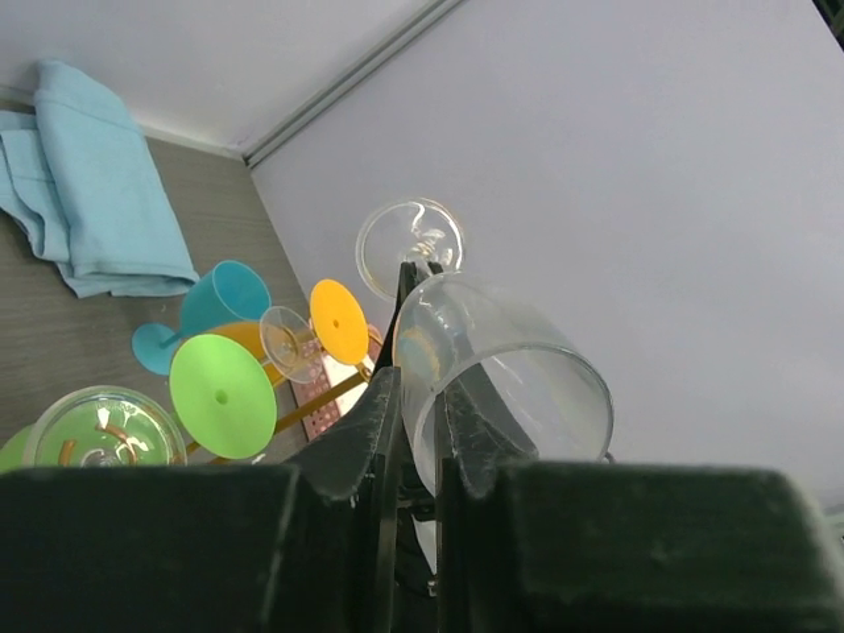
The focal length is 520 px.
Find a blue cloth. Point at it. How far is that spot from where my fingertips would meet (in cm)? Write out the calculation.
Where the fingertips would meet: at (414, 377), depth ≈ 14.9 cm
Blue cloth: at (81, 185), depth ≈ 61.9 cm
Ahead = object depth - fingertip depth = 61.9 - 14.9 = 47.0 cm
Right of the fingertips ≈ -41.2 cm
Down from the fingertips ≈ -17.9 cm
Total distance = √(ahead² + right² + down²) = √(47.0² + (-41.2)² + (-17.9)²) = 65.0 cm
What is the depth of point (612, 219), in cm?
84.3
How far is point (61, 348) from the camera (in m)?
0.57
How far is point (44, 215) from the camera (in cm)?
58.8
